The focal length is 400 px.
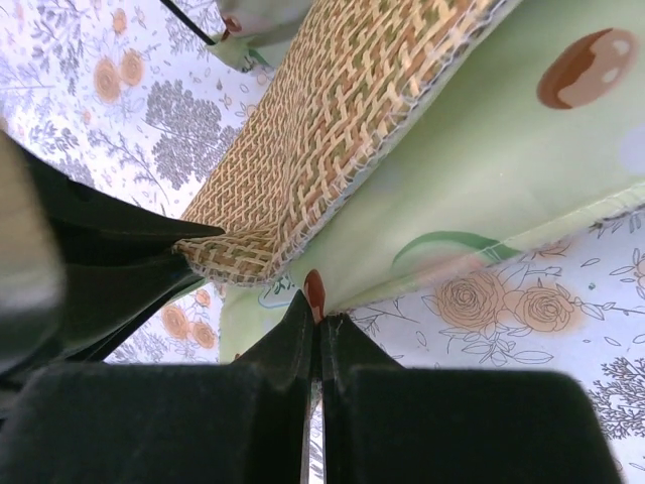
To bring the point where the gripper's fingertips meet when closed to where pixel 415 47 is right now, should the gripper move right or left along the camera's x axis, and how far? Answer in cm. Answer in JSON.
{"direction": "right", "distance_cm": 2.0}

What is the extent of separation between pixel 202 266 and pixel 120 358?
418 millimetres

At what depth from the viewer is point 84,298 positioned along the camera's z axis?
0.301 ft

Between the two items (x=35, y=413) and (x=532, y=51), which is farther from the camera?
(x=532, y=51)

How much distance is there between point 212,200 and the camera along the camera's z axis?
0.208 m

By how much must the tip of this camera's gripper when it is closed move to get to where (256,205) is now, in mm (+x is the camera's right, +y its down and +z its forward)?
(-28, -37, 26)

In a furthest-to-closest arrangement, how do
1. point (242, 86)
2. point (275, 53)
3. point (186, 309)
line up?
point (186, 309), point (242, 86), point (275, 53)

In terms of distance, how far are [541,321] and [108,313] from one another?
216mm

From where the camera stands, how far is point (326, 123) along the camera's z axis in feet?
0.345

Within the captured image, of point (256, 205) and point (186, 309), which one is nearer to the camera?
point (256, 205)

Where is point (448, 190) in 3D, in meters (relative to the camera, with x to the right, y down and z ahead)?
(0.029, -0.013, 0.090)

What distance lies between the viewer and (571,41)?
7.7 centimetres

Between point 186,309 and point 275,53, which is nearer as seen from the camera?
point 275,53

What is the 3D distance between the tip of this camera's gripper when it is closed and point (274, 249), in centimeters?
3.4

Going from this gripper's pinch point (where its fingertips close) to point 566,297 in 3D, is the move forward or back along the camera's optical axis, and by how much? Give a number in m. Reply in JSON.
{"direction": "forward", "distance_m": 0.062}

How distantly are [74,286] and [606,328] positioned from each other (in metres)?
0.237

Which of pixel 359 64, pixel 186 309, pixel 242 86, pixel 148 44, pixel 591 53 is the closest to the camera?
pixel 591 53

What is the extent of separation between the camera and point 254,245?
0.452 feet

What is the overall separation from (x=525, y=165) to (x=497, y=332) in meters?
0.178

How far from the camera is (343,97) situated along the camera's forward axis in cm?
10.1

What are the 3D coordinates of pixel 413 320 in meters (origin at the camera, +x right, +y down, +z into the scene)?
(0.060, 0.049, 0.262)

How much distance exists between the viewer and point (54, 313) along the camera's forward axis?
0.072m

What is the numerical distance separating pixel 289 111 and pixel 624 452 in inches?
9.84

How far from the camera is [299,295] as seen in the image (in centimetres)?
13.0

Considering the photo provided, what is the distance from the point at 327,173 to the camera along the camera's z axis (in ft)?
0.318

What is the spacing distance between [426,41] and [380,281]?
0.177 feet

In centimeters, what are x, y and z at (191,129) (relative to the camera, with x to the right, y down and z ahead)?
(-10.8, -9.6, 32.4)
